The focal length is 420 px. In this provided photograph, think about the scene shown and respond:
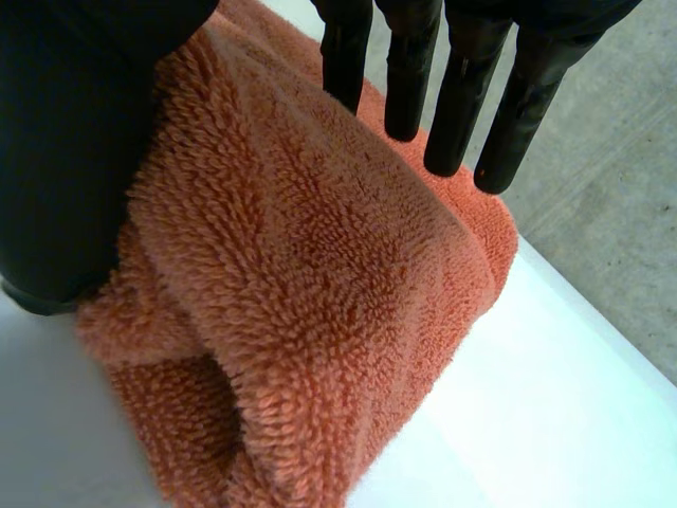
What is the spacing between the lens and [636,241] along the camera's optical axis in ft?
1.833

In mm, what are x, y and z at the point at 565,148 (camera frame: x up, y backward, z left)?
(150, -611, -340)

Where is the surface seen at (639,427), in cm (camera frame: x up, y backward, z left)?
(-12.6, -29.5, -21.8)

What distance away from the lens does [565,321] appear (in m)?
0.392

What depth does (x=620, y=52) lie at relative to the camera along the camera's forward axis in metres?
0.570

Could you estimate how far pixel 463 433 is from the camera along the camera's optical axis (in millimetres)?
156

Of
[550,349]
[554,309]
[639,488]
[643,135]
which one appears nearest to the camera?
[639,488]

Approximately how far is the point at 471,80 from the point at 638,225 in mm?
574

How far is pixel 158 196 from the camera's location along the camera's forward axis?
3.00 inches

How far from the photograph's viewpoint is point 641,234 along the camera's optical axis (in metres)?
0.555

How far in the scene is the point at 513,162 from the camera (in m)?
0.125

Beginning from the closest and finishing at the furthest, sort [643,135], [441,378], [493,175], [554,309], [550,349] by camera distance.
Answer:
1. [493,175]
2. [441,378]
3. [550,349]
4. [554,309]
5. [643,135]

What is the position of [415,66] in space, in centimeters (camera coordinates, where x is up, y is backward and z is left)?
(5.8, -13.1, -2.5)

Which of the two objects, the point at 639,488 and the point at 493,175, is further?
the point at 639,488

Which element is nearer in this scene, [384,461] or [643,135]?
[384,461]

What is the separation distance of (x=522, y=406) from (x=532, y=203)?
50.6 cm

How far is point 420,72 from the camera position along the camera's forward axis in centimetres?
13.5

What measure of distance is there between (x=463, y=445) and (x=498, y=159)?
10.2cm

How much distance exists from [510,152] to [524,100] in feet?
0.056

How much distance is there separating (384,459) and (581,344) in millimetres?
317

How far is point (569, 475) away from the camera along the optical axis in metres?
0.183

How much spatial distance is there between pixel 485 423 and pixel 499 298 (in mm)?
153

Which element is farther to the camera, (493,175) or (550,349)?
(550,349)
